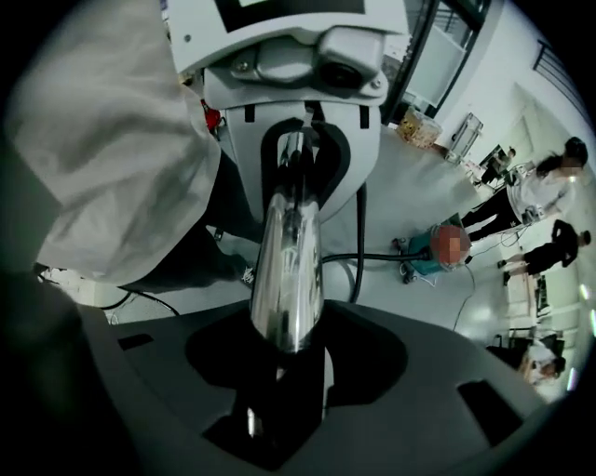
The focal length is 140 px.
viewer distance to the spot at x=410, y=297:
85.6 centimeters
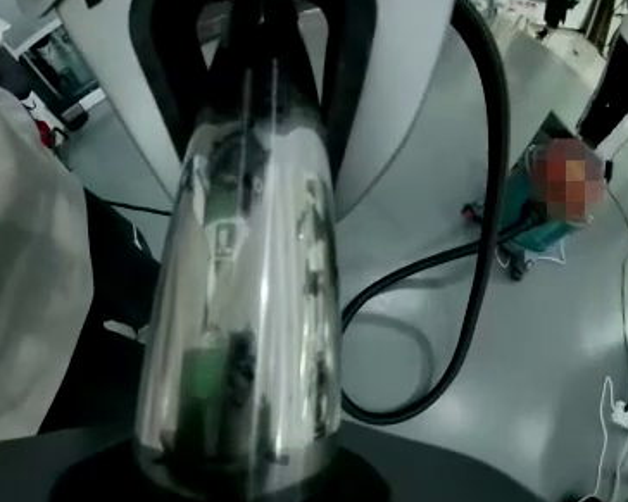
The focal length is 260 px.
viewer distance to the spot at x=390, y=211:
109.6 centimeters
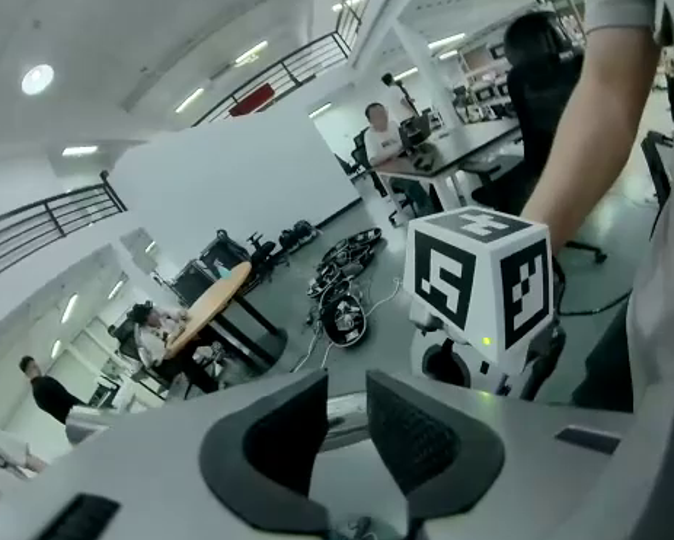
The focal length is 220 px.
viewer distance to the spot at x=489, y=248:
8.8 centimeters
